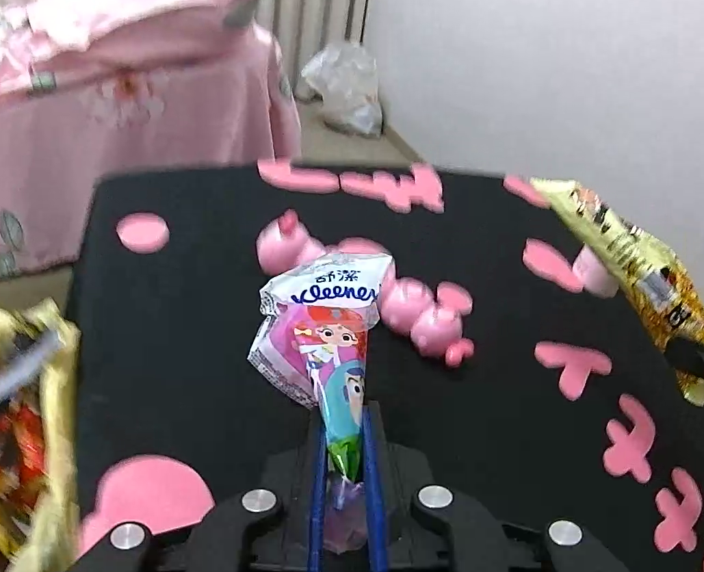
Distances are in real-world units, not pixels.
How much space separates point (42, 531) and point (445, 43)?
5.390 feet

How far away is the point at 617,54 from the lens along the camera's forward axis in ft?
2.236

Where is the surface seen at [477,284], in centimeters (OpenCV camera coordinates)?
(9.8, -0.2, 31.8)

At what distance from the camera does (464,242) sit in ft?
1.208

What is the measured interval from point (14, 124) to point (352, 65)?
5.398 feet

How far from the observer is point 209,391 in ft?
0.631

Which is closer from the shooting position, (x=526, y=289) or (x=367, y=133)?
(x=526, y=289)

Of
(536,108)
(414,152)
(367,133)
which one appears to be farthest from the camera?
(367,133)

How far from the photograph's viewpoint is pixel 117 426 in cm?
16.4

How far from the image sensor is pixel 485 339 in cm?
26.9

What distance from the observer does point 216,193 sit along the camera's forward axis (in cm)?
34.3

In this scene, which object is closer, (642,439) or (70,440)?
(70,440)

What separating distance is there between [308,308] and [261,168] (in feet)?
0.977

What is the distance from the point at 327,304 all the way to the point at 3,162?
1.796 ft

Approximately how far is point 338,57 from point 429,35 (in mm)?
503

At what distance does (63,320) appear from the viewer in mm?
209

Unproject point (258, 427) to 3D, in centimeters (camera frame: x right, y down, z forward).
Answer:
(-4.3, 6.5, 18.3)

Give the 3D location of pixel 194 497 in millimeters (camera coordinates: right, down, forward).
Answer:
(-65, 86, 148)

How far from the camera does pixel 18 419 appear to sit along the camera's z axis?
17.0 cm

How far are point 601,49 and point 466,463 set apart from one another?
97.3 centimetres

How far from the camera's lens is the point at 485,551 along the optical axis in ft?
0.196

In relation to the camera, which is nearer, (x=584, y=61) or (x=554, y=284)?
(x=554, y=284)

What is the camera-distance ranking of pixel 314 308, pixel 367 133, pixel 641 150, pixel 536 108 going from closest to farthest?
pixel 314 308
pixel 641 150
pixel 536 108
pixel 367 133
